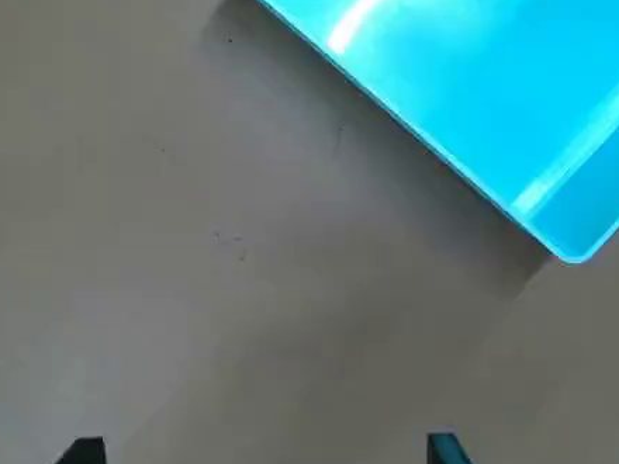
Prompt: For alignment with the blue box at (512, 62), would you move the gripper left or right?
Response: Right.

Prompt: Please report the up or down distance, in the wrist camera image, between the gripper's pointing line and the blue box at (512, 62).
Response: 16.6 cm up.

